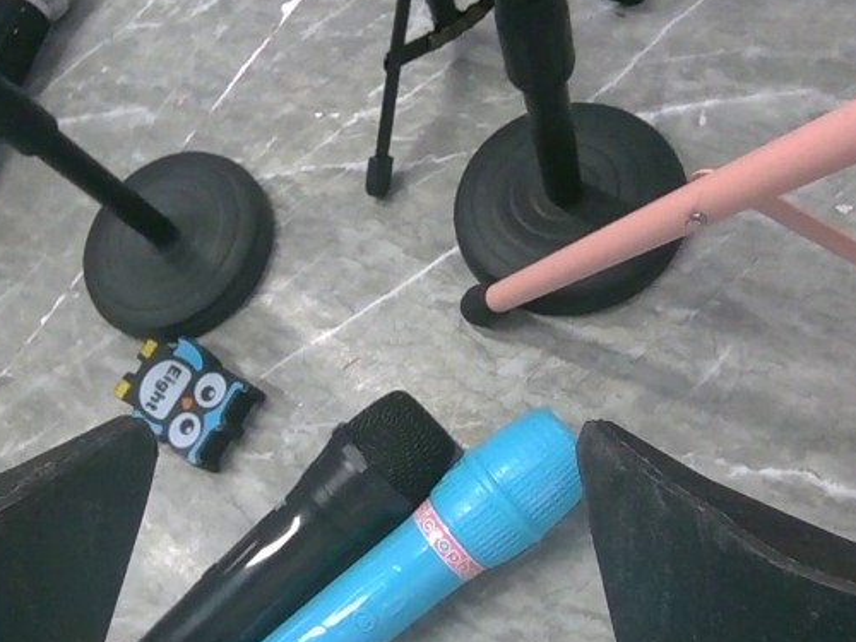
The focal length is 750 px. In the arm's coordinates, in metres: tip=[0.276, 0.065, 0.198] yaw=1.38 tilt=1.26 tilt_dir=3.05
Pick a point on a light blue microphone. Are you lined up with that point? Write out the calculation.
Light blue microphone: at (509, 492)
Spot straight below the gripper: (490, 532)
Offset right in the picture ~ 0.009 m
Offset up in the picture ~ 0.014 m
Picture right, in the arm's axes = (cos(yaw), sin(yaw)) = (cos(1.38), sin(1.38)) = (0.190, 0.982)
Picture up, in the arm's axes = (-sin(yaw), cos(yaw)) = (-0.982, 0.190)
Move = offset right * picture right + offset up * picture up = 0.009 * (0.190, 0.982) + 0.014 * (-0.982, 0.190) = (-0.012, 0.011) m
New position = tip + move = (0.276, 0.065) + (-0.012, 0.011) = (0.264, 0.076) m
Length of the move = sqrt((-0.012)**2 + 0.011**2) = 0.016 m
Lined up (within 0.02 m)? 0.016 < 0.02, so yes
